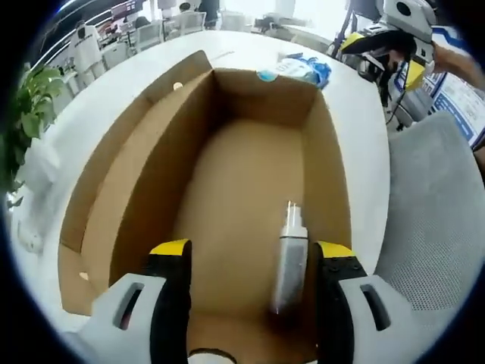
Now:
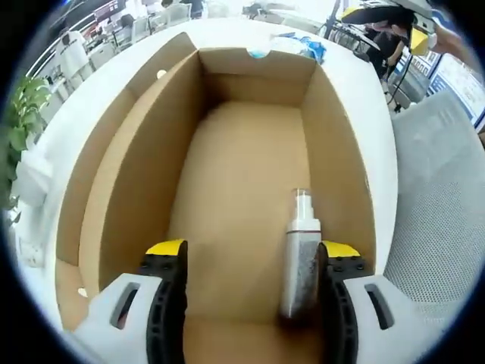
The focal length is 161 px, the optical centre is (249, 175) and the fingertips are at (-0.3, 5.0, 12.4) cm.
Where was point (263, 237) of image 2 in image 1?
[258, 241]
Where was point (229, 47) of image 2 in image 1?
[241, 69]
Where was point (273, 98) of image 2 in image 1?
[277, 119]
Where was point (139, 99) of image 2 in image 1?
[154, 106]
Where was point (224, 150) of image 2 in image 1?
[231, 163]
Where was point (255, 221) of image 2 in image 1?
[252, 227]
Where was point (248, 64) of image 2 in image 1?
[257, 86]
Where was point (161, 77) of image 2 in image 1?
[178, 90]
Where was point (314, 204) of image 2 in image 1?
[303, 214]
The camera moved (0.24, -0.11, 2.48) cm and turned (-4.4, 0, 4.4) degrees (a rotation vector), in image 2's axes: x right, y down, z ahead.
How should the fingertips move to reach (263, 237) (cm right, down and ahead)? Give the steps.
Match in image 1: (258, 241)
Lens distortion: too large to triangulate
Depth by eye: about 14.8 cm
Right of the camera: about 1.3 cm
Down from the camera: about 6.0 cm
Offset = (right, down, depth) - fingertips = (1.3, 6.0, 14.8) - (-0.3, 5.0, 12.4) = (1.6, 1.0, 2.4) cm
Between the fingers? no
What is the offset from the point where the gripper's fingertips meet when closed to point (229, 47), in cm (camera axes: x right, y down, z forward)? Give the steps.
Match in image 1: (241, 69)
Lens distortion: too large to triangulate
Depth by eye: about 14.8 cm
Right of the camera: about -2.4 cm
Down from the camera: about -15.5 cm
Offset = (right, down, depth) - fingertips = (-2.4, -15.5, 14.8) - (-0.3, 5.0, 12.4) = (-2.1, -20.5, 2.4) cm
Between the fingers? no
